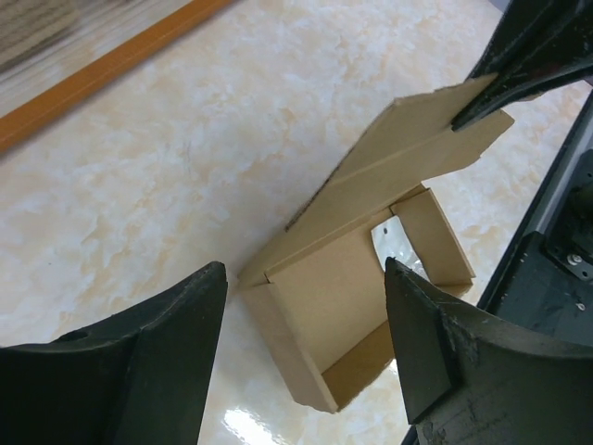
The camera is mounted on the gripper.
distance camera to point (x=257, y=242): 33 cm.
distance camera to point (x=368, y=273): 34 cm.
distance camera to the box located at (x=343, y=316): 32 cm.
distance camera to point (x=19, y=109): 29 cm.
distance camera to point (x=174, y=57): 38 cm.
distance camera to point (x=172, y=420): 9 cm.
